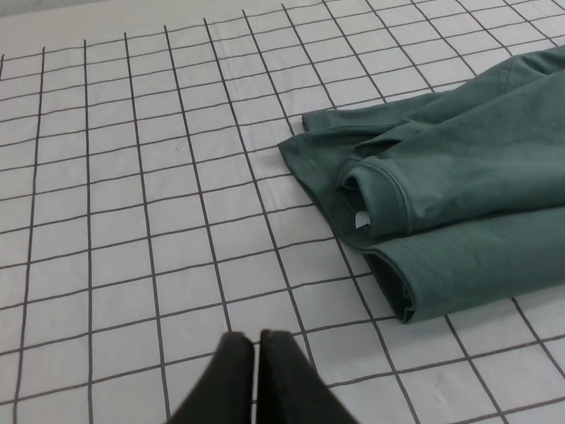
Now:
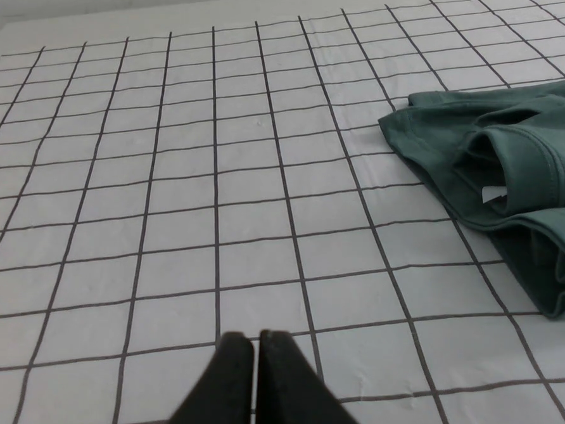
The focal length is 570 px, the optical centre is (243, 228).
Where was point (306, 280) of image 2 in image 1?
[227, 303]
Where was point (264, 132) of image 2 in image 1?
[183, 157]
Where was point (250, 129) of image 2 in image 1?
[171, 154]
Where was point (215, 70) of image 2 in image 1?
[132, 87]
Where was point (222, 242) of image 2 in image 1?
[157, 272]
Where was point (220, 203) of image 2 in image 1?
[152, 233]
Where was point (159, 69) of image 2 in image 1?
[80, 87]
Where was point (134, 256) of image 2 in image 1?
[85, 291]
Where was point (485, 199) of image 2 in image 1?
[357, 225]
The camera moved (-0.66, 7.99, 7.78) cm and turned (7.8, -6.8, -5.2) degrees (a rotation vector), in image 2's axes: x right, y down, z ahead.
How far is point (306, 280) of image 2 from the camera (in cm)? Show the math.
In image 1: (227, 303)
Lens distortion: small
Corrected for the turn = (227, 303) rotated by (-7.8, 6.8, 5.2) degrees = (285, 386)
Disparity in y = 386 - 280 = 106 px
Pixels from centre = 386 - 228 = 158 px
Depth = (focal length * move down - pixels from centre * move ahead) / disparity = (570 * 7.99 - 158 * 7.78) / 106 = (4554.3 - 1229.24) / 106 = 3325.06 / 106 = 31.4 cm
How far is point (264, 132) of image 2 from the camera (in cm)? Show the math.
In image 1: (183, 157)
Lens distortion: small
Corrected for the turn = (183, 157) rotated by (-7.8, 6.8, 5.2) degrees = (254, 233)
Disparity in y = 233 - 132 = 101 px
Pixels from centre = 233 - 228 = 5 px
Depth = (focal length * move down - pixels from centre * move ahead) / disparity = (570 * 7.99 - 5 * 7.78) / 101 = (4554.3 - 38.9) / 101 = 4515.4 / 101 = 44.7 cm
